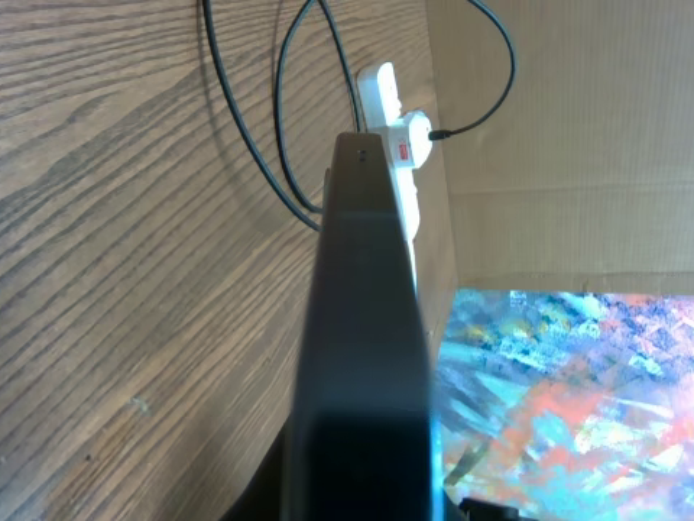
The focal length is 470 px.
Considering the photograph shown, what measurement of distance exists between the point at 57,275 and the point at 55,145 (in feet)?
0.175

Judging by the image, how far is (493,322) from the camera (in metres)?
1.045

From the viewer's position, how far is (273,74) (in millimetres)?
340

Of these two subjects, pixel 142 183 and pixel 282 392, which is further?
pixel 282 392

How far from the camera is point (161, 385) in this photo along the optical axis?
238 mm

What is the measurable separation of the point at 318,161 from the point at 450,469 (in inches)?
45.90

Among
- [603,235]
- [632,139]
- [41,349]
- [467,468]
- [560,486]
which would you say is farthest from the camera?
[467,468]

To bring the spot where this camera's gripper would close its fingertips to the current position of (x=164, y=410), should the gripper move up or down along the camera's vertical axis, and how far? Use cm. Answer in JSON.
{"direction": "down", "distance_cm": 4.4}

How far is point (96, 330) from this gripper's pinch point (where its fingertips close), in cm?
15.1

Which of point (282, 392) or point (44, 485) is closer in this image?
point (44, 485)

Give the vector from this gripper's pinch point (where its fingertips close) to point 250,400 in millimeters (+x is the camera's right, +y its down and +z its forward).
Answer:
(-59, 59, 215)

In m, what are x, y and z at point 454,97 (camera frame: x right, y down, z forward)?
(0.184, -0.280, 0.816)

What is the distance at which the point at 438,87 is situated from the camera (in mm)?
816

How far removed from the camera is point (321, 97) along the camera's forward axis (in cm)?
41.3

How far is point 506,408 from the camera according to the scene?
3.771 ft

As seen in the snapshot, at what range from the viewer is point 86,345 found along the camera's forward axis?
0.650 feet

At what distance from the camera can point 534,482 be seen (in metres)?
1.226

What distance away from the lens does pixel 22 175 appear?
6.86 inches

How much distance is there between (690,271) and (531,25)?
1.621 ft

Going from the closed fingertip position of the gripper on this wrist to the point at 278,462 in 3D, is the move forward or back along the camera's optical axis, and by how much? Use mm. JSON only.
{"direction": "back", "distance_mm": 29}

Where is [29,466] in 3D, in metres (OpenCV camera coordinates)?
(-0.123, 0.080, 0.175)

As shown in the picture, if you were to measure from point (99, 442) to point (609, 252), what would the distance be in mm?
879

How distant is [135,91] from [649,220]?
84.2cm

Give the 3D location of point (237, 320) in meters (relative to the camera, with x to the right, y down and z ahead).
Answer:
(-0.070, 0.038, 0.299)

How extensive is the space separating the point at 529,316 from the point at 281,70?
2.737 ft

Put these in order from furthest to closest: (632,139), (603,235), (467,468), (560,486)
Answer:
1. (467,468)
2. (560,486)
3. (603,235)
4. (632,139)

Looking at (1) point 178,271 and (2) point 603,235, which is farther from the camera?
(2) point 603,235
